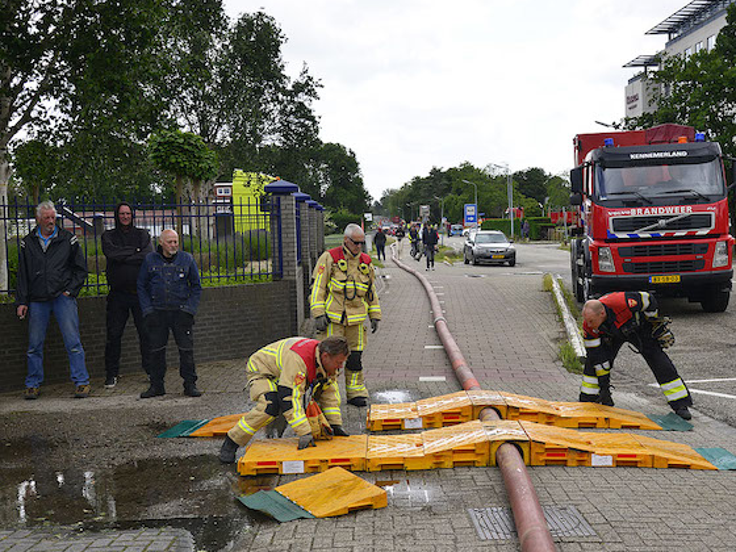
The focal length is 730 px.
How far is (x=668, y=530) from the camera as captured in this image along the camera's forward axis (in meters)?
4.14

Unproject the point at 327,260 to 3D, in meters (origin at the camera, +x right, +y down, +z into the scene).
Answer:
(-0.40, -0.15, 7.41)

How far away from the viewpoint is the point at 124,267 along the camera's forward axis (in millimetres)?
8282

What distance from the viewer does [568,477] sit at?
16.8 feet

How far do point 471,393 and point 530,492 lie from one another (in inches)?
104

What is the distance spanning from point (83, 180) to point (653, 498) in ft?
48.5

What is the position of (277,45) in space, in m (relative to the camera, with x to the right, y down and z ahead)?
(-4.48, -11.49, 36.64)

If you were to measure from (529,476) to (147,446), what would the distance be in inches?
122

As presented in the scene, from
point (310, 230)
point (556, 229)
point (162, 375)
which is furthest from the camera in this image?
point (556, 229)

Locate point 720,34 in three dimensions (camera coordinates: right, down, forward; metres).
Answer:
(16.01, -10.94, 33.10)

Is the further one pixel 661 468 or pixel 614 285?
pixel 614 285

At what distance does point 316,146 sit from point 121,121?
2865 cm

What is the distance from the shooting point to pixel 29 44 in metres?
11.6

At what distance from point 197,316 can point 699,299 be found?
9506 millimetres

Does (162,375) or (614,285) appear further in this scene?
(614,285)

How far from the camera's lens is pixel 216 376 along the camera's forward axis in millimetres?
8893

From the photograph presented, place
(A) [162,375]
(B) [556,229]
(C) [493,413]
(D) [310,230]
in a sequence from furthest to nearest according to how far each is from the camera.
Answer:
(B) [556,229] > (D) [310,230] > (A) [162,375] > (C) [493,413]

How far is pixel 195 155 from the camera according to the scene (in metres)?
15.4

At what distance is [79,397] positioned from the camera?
25.9 feet

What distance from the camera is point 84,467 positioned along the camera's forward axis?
554cm

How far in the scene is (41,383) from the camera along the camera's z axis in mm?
8248

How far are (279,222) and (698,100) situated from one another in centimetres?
2854

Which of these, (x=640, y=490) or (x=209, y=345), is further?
(x=209, y=345)
